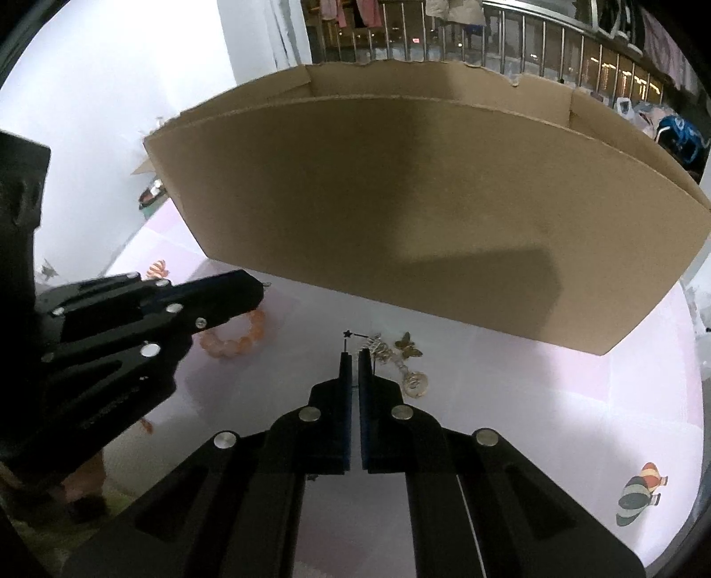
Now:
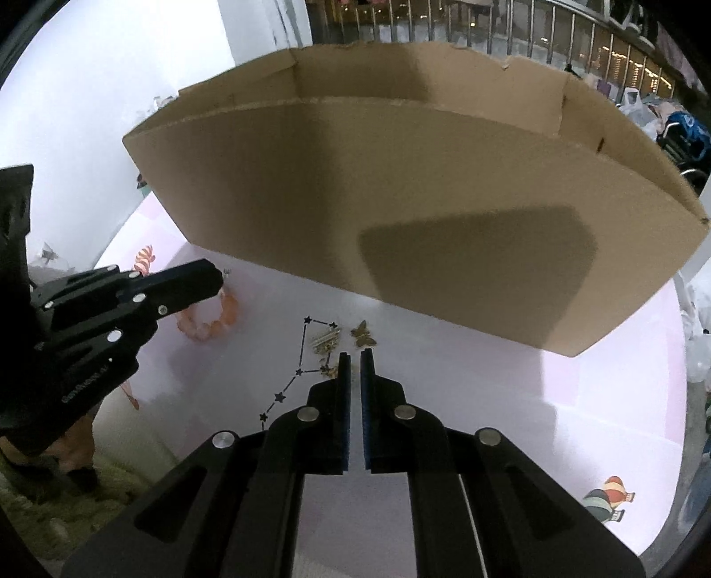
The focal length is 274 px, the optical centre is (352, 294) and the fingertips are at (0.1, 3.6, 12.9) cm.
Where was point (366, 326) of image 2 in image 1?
[410, 337]
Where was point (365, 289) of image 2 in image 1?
[405, 301]
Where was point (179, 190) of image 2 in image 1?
[202, 198]
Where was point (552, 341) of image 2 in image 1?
[582, 341]
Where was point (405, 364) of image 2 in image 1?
[452, 374]
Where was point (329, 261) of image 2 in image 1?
[361, 272]
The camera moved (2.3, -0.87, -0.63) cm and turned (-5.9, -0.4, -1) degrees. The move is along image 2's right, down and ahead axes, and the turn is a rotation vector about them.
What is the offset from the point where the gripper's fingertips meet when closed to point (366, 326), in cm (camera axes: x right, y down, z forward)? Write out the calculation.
Match in image 1: (410, 337)
Lens distortion: small
Without the rotation = (410, 337) rotated by (5.9, 0.4, 1) degrees = (411, 310)
Disparity in x = 411 - 366 = 45 px
Pixels from centre = 411 - 352 = 59 px
Depth = (focal length · move right - pixels from centre · move ahead) / disparity = (274 · 2.3 - 59 · (-0.63)) / 45 = (630.2 - (-37.17)) / 45 = 667.37 / 45 = 14.8 cm
Right of the camera = (x - centre x) · depth / focal length = (366 - 352) · 14.8 / 274 = 0.8 cm
Down from the camera = (y - centre y) · depth / focal length = (326 - 294) · 14.8 / 274 = 1.7 cm
Offset = (right, down, depth) - fingertips = (0.8, 1.7, 14.8) - (0.1, 3.6, 12.9) = (0.7, -1.9, 1.9) cm
Between the fingers? no
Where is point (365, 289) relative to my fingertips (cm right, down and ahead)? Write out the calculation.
Match in image 1: (405, 301)
Lens distortion: small
Without the rotation = (405, 301) rotated by (5.9, 0.4, 1) degrees = (407, 274)
Disparity in x = 407 - 365 = 42 px
Pixels from centre = 407 - 352 = 55 px
Depth = (focal length · move right - pixels from centre · move ahead) / disparity = (274 · 2.3 - 55 · (-0.63)) / 42 = (630.2 - (-34.65)) / 42 = 664.85 / 42 = 15.8 cm
Right of the camera = (x - centre x) · depth / focal length = (365 - 352) · 15.8 / 274 = 0.7 cm
Down from the camera = (y - centre y) · depth / focal length = (289 - 294) · 15.8 / 274 = -0.3 cm
Offset = (right, down, depth) - fingertips = (0.7, -0.3, 15.8) - (0.1, 3.6, 12.9) = (0.6, -3.9, 2.9) cm
Between the fingers? no
